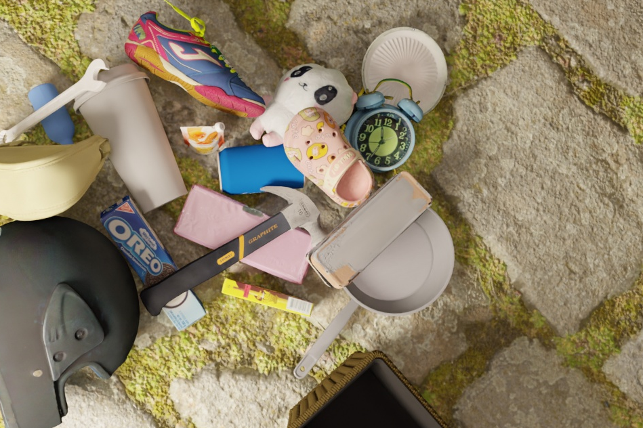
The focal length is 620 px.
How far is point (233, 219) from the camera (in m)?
1.008
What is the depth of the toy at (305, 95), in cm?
101.9
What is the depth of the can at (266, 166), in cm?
102.9
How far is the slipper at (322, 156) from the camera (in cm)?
96.3
